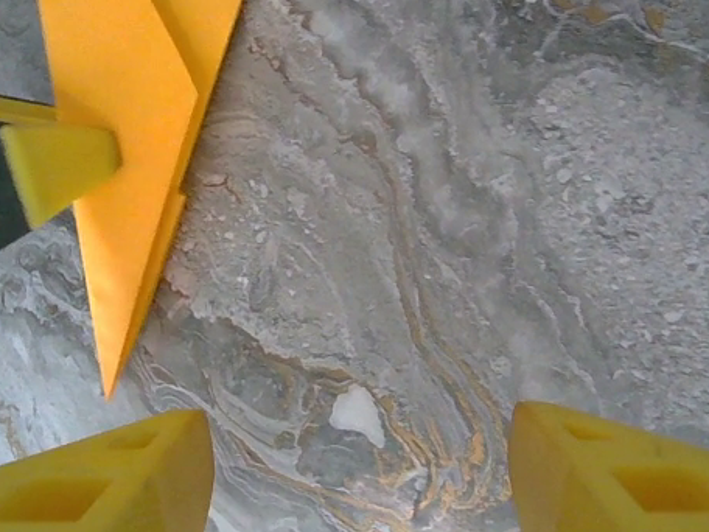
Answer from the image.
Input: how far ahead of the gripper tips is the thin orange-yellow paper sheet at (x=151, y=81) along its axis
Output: 15.0 cm
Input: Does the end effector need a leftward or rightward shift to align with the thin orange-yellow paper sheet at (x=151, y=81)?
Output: left
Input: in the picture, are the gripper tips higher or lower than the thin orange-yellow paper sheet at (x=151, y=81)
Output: lower
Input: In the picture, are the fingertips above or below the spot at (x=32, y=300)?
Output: below
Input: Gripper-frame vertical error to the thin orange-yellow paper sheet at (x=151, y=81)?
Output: up: 1.9 cm
